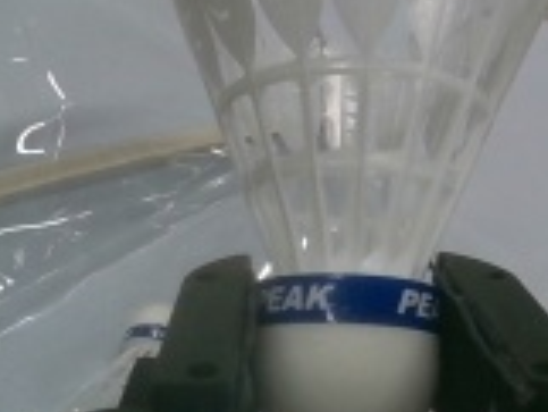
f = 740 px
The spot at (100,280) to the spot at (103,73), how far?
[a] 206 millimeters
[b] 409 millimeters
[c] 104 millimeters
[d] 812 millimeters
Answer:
c
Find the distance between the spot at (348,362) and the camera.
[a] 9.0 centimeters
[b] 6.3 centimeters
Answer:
a
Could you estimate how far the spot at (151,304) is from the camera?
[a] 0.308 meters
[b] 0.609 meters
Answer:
a
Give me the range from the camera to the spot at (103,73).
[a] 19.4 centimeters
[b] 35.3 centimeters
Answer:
b
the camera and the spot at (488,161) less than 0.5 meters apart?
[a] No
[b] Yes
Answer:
b
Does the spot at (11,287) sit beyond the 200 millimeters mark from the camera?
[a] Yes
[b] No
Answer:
a
